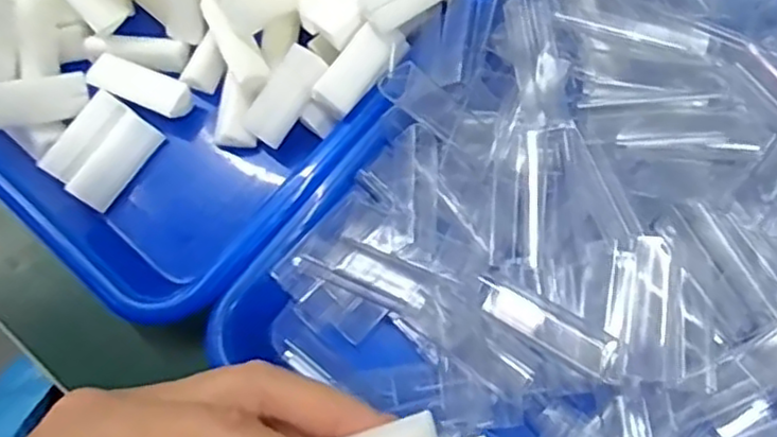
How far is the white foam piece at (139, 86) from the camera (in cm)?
33.9
